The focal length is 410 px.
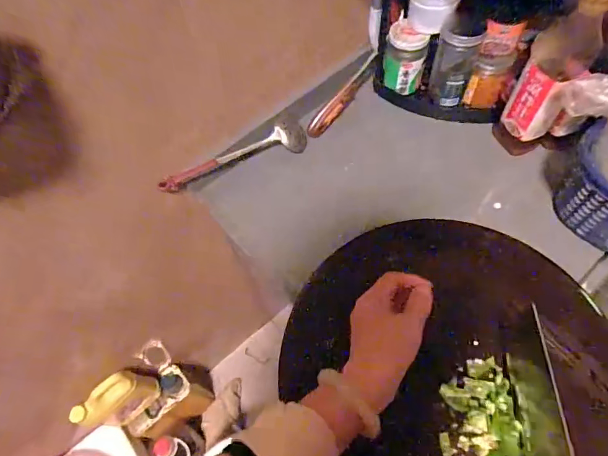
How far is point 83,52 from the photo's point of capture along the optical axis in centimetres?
42.4

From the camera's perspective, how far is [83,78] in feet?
1.395

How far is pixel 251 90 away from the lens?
631 millimetres

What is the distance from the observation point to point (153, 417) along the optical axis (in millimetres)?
1068

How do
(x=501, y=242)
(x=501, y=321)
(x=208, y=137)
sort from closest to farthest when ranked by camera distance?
(x=501, y=321) < (x=501, y=242) < (x=208, y=137)

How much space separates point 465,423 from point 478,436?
0.016 meters

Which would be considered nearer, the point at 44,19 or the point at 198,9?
the point at 44,19

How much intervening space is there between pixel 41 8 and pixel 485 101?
616 mm

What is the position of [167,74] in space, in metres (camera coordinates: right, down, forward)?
(-0.174, -0.195, 0.526)

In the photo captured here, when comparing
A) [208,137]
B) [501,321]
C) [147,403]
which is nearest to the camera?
[501,321]

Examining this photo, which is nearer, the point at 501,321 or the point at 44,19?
the point at 44,19

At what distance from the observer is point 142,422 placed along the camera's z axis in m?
1.060

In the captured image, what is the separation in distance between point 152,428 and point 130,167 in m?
0.843

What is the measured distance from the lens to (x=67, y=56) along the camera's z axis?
1.333ft

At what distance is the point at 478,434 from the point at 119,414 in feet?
3.141

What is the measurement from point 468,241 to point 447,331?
0.413 feet

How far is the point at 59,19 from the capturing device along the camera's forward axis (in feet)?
1.293

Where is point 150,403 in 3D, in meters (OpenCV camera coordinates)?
(-0.395, 0.451, 1.067)

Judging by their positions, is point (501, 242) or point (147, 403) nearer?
point (501, 242)

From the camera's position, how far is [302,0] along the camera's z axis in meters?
0.615

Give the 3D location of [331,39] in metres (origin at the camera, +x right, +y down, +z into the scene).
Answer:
(0.044, -0.298, 0.656)

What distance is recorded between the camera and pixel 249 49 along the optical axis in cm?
60.8

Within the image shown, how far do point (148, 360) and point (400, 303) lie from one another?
31.94 inches
